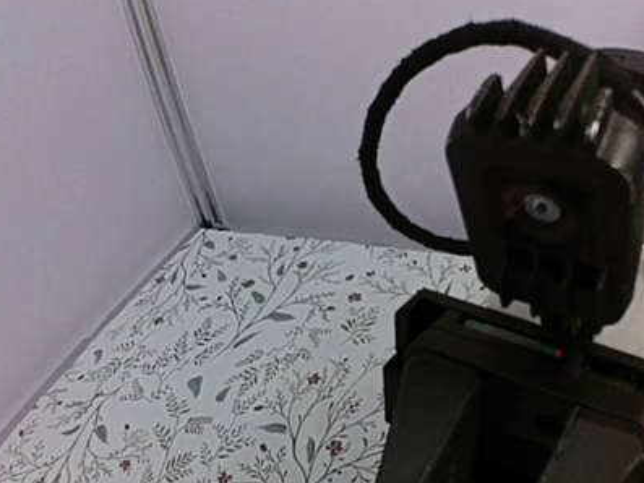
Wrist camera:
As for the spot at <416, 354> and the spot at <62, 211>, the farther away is the spot at <62, 211>.
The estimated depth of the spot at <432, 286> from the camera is 0.631 metres.
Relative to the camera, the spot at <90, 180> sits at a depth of 0.711 metres.
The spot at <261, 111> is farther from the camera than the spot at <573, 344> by 0.630 metres.
